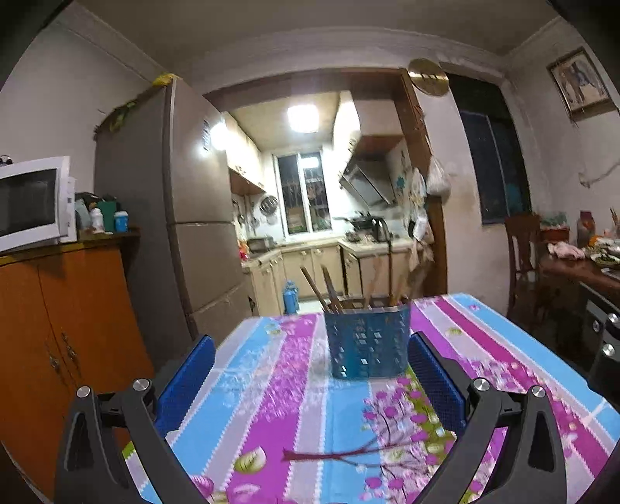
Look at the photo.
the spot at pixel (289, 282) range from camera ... 10.6 feet
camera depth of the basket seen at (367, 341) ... 1.2 feet
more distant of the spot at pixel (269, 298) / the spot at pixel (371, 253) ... The spot at pixel (269, 298)
